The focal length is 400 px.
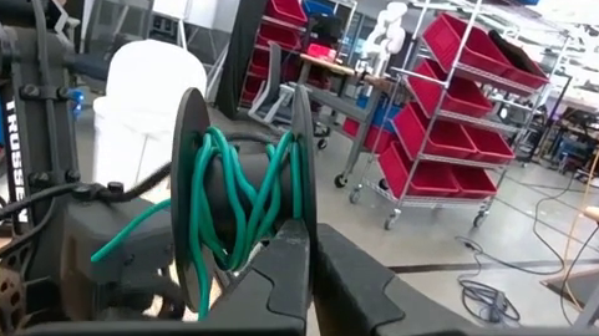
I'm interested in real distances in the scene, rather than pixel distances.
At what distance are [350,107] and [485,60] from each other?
3.658ft

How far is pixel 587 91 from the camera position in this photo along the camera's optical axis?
16.314 ft

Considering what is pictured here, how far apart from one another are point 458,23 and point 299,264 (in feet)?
10.225

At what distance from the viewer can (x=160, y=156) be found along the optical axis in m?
1.903

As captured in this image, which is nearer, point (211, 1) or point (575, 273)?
point (575, 273)

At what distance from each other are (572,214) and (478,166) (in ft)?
7.296

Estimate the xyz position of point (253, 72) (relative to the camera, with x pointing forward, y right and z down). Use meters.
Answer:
(4.463, -0.522, -1.063)

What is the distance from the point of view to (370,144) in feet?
11.452

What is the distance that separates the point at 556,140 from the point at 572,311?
10.866 feet

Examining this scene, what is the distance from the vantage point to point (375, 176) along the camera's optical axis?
11.490ft

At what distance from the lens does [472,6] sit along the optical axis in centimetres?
286.9

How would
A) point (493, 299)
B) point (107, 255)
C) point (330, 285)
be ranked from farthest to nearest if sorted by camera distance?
point (493, 299), point (107, 255), point (330, 285)

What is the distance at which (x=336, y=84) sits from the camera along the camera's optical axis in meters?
4.014

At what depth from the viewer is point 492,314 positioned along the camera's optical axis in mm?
2297

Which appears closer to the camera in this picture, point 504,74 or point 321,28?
point 504,74

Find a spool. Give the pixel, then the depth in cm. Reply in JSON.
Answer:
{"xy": [239, 197], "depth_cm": 12.4}

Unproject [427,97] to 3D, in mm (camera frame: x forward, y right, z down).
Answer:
(2892, 895, -495)

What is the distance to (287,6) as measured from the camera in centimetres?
450.9
